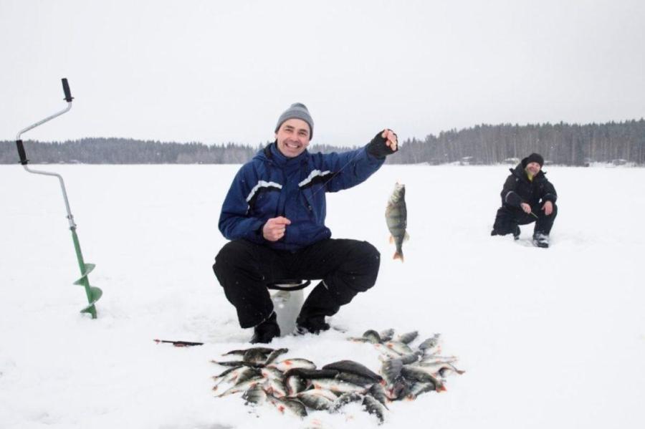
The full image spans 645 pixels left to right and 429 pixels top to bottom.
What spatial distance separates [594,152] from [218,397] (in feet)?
278

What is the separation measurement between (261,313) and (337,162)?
1544 millimetres

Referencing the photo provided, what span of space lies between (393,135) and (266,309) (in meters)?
1.83

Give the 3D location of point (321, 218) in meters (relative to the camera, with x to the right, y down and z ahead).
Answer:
(-0.01, 0.03, 3.73)

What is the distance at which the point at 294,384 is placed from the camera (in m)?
2.57

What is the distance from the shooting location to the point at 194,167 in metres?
48.9

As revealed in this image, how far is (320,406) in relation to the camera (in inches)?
93.1

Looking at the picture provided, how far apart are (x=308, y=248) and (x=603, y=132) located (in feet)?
289

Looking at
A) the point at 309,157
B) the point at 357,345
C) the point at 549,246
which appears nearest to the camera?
the point at 357,345

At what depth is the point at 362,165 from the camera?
12.0ft

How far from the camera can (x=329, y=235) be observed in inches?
147

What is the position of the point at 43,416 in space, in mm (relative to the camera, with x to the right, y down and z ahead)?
(-1632, 1182, 2326)

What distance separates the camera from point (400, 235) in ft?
12.0

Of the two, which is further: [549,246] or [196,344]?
[549,246]

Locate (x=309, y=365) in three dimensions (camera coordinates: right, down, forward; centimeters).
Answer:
(-9, 105, 277)

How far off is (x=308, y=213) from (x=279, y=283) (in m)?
0.68

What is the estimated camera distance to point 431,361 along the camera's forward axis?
2881 mm

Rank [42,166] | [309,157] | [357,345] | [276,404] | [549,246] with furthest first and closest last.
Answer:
1. [42,166]
2. [549,246]
3. [309,157]
4. [357,345]
5. [276,404]

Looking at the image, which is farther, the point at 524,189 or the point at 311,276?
the point at 524,189

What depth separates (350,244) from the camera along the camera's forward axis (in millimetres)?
3475

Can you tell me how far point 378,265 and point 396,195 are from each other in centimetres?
63

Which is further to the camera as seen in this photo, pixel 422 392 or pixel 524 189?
pixel 524 189

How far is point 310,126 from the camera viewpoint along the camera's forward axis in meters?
3.81
